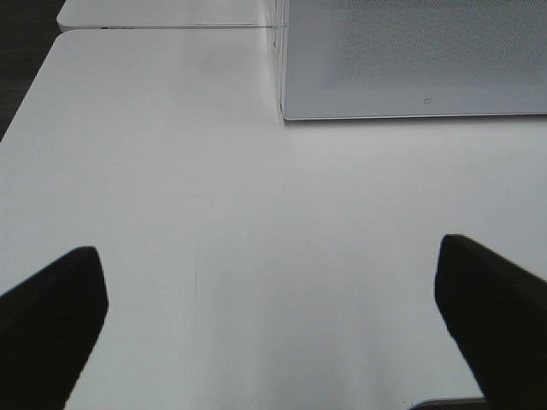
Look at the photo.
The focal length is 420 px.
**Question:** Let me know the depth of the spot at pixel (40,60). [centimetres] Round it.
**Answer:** About 207 cm.

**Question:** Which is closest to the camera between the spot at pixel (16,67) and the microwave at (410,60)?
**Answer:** The microwave at (410,60).

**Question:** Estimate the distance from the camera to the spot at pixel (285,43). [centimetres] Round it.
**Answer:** About 45 cm.

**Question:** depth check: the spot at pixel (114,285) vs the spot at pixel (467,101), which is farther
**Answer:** The spot at pixel (467,101).

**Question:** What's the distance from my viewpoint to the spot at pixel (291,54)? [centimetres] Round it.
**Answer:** About 46 cm.

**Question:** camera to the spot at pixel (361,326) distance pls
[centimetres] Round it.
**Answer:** About 37 cm.

